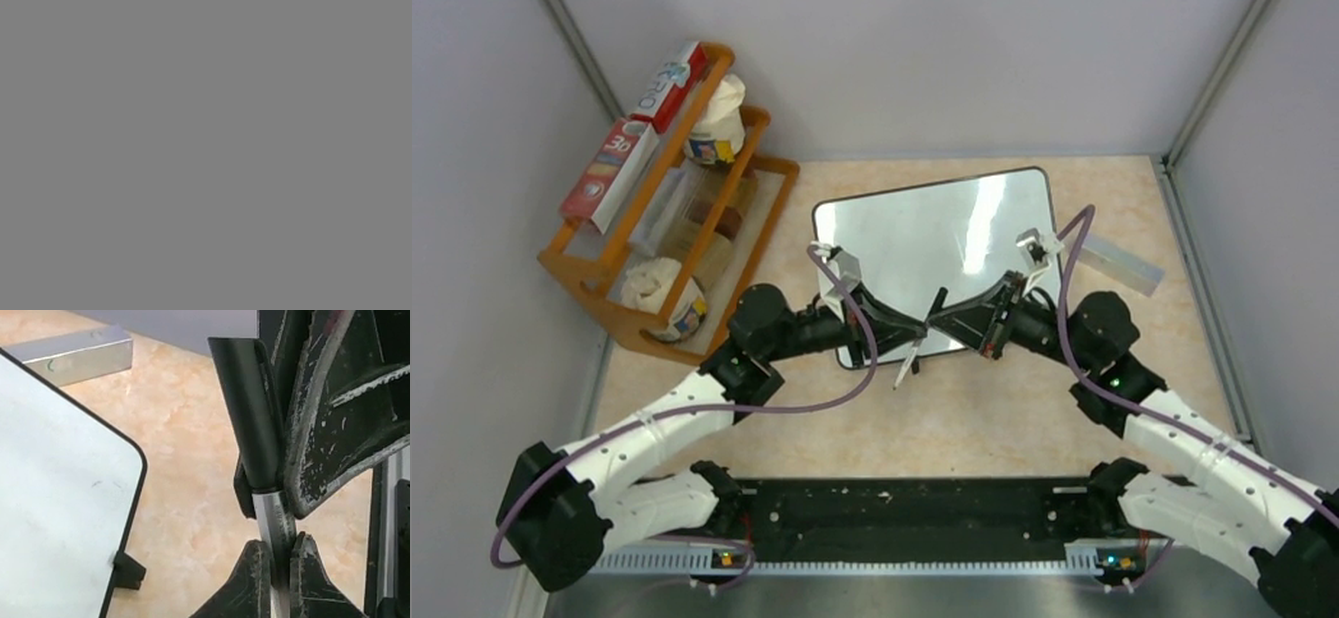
Operator: Tell me the distance from the camera to the small grey flat bar @ <72, 352>.
Robot: Roughly 24.1 in.
Operator: Taking the surface at <22, 604> as the closer one, how much farther is the surface at <114, 347>?
Robot: Roughly 11.3 in.
Operator: What is the distance between the camera and the surface at <87, 432>?
Robot: Roughly 18.8 in.
Operator: Tell me the distance between the surface at <364, 475> and the small grey flat bar @ <72, 352>.
Robot: Roughly 14.8 in.
Operator: Need depth of the surface at <241, 536> from the camera.
Robot: Roughly 19.8 in.
Operator: Which is further off, the surface at <112, 510> or the surface at <364, 475>?
Robot: The surface at <364, 475>.
